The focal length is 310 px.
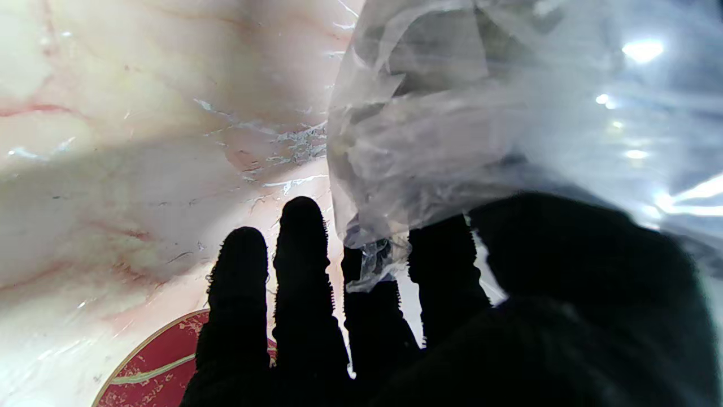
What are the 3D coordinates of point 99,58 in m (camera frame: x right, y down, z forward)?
(-0.112, -0.059, 0.127)

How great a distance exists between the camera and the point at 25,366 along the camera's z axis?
13.4 cm

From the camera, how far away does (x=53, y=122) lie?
4.73 inches

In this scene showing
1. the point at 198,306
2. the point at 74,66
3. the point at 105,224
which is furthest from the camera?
the point at 198,306

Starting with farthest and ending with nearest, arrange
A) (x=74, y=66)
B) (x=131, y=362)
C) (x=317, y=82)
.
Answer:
(x=317, y=82) > (x=131, y=362) > (x=74, y=66)

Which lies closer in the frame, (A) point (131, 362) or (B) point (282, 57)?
(A) point (131, 362)

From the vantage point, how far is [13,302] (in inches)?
4.91

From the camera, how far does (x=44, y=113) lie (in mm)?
117

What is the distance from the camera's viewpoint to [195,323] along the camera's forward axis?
0.199m

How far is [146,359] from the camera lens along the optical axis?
6.83 inches

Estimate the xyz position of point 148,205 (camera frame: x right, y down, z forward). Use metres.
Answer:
(-0.116, 0.003, 0.162)

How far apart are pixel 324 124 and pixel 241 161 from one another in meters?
0.094

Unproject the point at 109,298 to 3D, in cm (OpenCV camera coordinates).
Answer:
(-13.3, 5.1, 15.8)

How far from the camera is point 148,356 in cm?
17.5

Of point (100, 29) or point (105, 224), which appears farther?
point (105, 224)

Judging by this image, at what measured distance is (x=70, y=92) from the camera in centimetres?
12.2

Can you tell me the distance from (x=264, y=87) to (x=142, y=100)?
7.8 cm

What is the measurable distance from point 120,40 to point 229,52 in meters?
0.056

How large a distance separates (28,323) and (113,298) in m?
0.032

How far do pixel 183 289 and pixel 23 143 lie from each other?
0.113m

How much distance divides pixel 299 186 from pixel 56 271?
0.539 feet

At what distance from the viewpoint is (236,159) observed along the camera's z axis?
20.4 cm

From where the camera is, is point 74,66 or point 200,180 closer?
point 74,66
